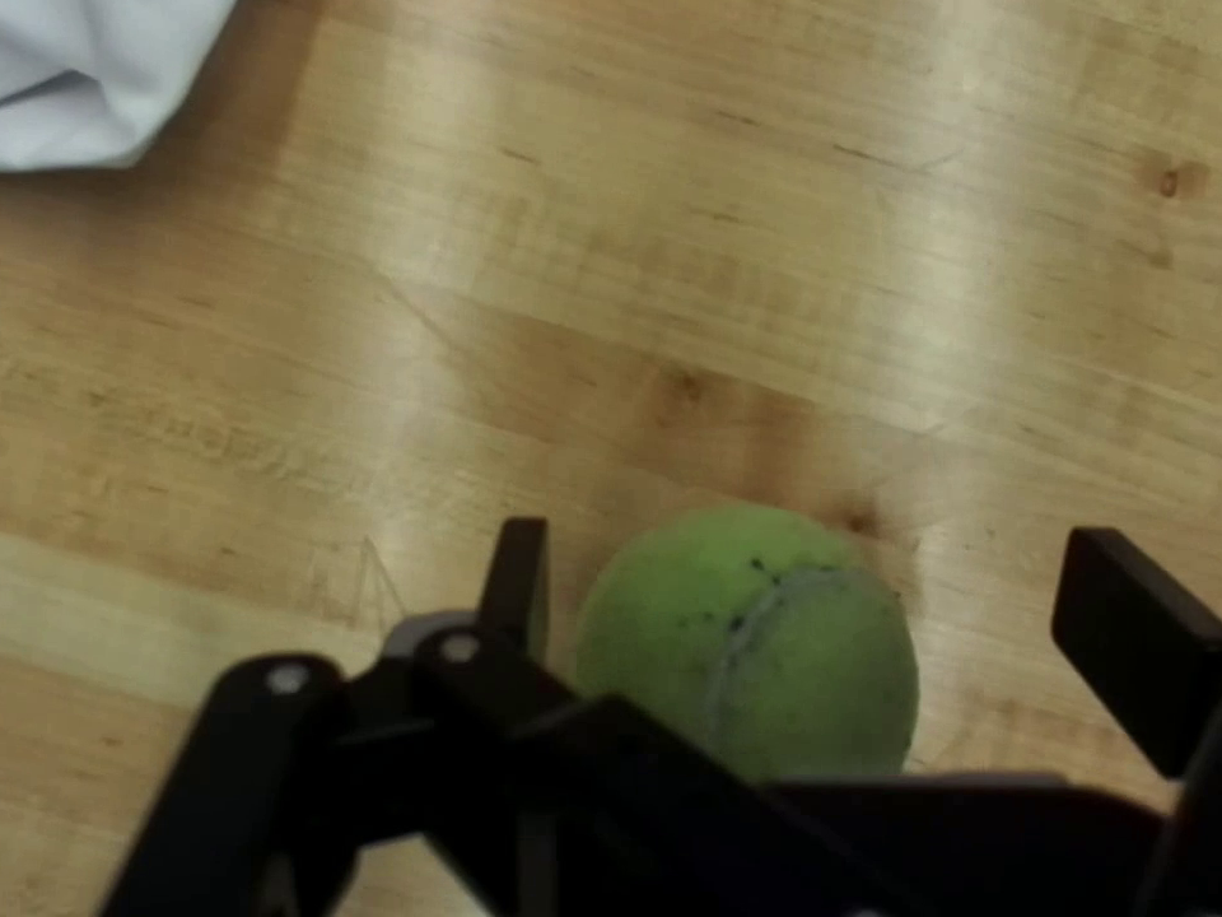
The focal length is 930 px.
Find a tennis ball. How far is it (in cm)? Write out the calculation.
Pixel: (752, 656)
Endpoints: (610, 560), (917, 719)
Size in pixels = √((917 - 610)² + (719 - 560)²) = 346 px
Actual size ≈ 6.4 cm
Distance from the camera = focal length × actual size / size in pixels = 930 × 6.4 / 346 = 17.2 cm
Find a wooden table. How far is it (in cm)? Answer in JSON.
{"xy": [638, 294], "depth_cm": 21.4}
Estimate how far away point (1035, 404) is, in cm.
21.7
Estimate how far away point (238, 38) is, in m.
0.211
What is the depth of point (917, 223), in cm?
21.7
